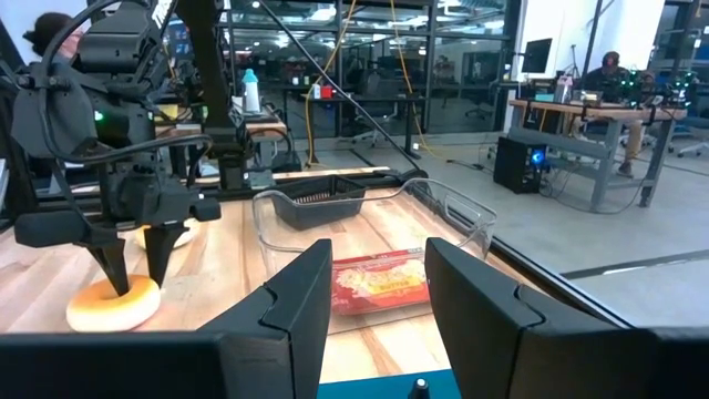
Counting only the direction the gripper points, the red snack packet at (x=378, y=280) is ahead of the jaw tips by 10.1 in.
